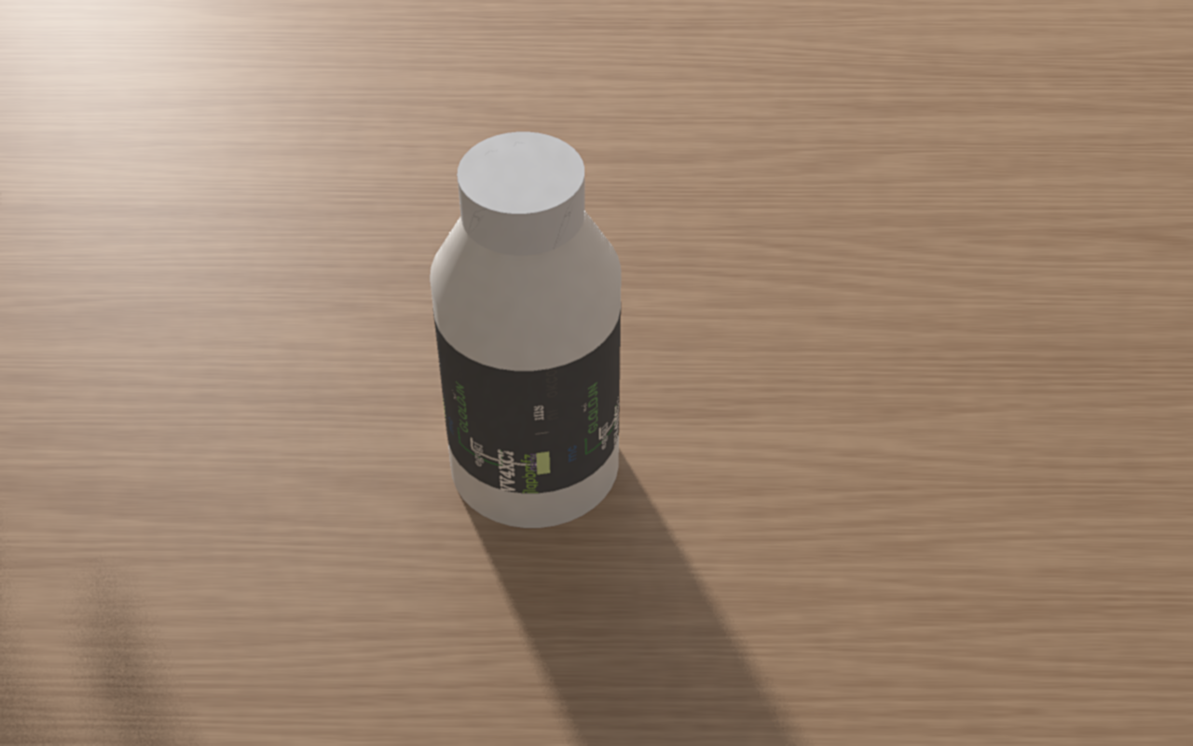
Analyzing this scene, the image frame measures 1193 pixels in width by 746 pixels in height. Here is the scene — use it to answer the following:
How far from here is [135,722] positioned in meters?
0.387

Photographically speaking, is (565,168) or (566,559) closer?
(565,168)

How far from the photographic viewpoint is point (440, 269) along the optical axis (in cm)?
38.4

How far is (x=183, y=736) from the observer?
1.261ft

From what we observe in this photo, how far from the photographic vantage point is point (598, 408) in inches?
15.95

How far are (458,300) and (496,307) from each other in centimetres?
1.1

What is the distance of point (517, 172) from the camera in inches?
14.44

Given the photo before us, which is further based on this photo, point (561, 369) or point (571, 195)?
point (561, 369)

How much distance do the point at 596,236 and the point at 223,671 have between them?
0.146 metres

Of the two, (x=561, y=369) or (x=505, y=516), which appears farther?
(x=505, y=516)

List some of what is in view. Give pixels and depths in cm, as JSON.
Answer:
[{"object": "bottle", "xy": [528, 336], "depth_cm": 37.4}]

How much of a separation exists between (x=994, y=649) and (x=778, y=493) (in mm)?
73

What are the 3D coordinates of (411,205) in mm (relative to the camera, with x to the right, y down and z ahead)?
(-62, -56, 520)

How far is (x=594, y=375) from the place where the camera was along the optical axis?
1.292 feet

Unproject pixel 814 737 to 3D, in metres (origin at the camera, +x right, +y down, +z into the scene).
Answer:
(0.054, 0.090, 0.384)

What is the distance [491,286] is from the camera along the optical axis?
0.371 metres

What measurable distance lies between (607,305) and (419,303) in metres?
0.121

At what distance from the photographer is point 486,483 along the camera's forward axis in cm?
41.9
